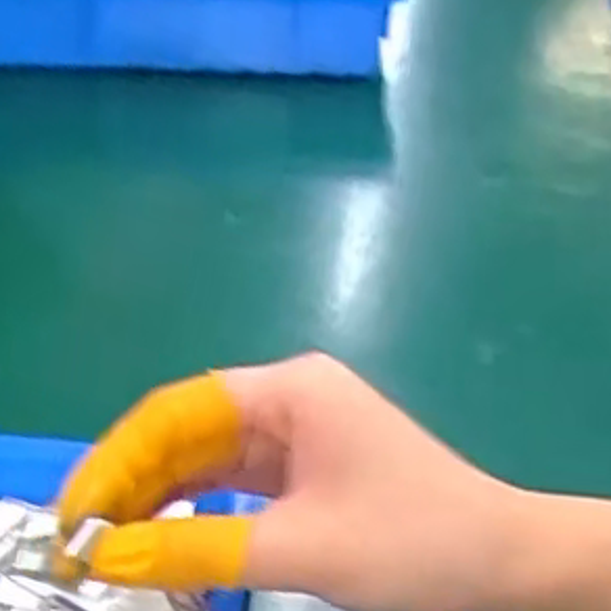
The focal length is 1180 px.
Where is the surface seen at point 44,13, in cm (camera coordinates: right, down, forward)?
(-15.2, -17.0, 68.9)

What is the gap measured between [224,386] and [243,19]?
401 mm

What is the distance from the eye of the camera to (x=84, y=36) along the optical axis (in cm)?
70.0

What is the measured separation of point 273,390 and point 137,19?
42.1 centimetres

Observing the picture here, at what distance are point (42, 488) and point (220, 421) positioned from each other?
121 mm

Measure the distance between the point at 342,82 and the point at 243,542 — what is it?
0.46 m

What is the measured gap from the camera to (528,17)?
1116 mm

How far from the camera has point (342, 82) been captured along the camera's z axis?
0.72 m

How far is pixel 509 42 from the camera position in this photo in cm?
112.8

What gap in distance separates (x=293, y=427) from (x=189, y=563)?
0.150 ft

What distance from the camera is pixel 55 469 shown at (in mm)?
411

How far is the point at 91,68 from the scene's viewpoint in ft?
2.35

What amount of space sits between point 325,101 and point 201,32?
0.275ft

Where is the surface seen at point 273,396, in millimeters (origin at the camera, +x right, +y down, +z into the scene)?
(-9, 25, 319)

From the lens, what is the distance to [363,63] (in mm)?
710

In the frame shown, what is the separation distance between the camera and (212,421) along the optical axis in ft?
1.04

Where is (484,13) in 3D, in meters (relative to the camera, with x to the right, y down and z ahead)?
(0.159, -0.261, 1.085)

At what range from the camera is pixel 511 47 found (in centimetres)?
114.4
